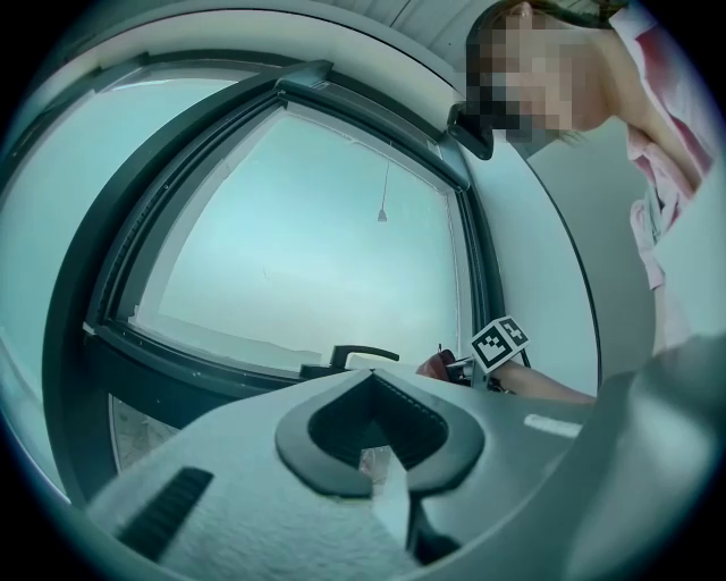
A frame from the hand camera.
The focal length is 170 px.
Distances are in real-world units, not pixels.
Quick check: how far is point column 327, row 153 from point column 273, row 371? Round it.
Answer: 23 in
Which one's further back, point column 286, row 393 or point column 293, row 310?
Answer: point column 293, row 310
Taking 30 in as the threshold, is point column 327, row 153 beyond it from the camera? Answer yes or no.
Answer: no
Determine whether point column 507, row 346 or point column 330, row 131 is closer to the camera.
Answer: point column 507, row 346
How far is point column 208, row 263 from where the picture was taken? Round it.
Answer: 10 in
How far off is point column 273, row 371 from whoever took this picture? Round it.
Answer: 9 in
